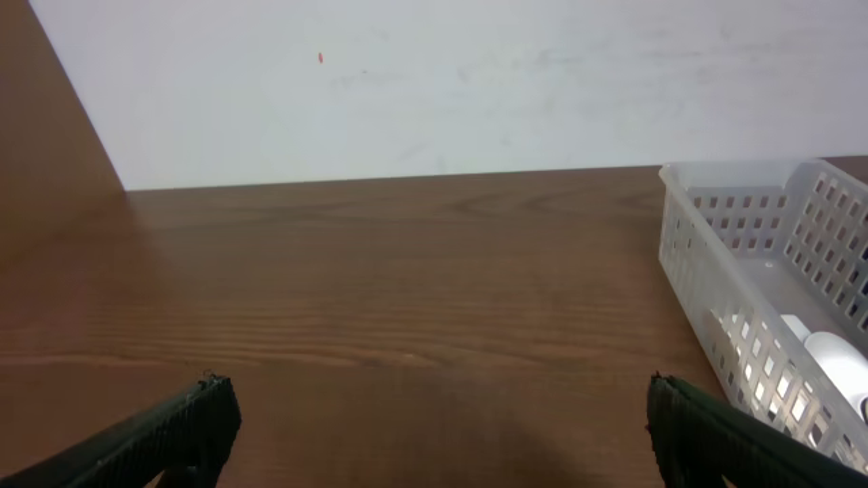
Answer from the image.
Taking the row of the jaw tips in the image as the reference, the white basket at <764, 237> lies above it.
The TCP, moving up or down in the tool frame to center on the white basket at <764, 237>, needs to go 4 in down.
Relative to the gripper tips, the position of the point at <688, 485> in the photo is lower.
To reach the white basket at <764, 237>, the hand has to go right.
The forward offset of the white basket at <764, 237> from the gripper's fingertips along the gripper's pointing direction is 11 in.
